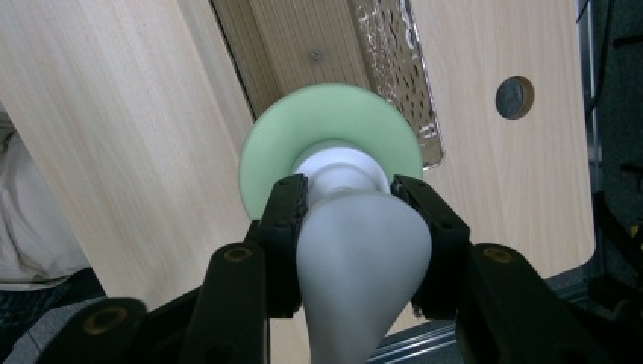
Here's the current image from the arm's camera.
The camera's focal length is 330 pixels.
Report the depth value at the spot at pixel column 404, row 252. 0.076 m
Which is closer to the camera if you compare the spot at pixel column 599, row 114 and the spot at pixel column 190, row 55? The spot at pixel column 190, row 55
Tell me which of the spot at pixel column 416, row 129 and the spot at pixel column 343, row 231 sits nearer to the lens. The spot at pixel column 343, row 231
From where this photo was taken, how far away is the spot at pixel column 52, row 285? 0.422 m
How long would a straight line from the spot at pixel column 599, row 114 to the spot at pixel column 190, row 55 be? 1.351 m
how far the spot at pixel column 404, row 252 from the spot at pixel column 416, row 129 0.286 m
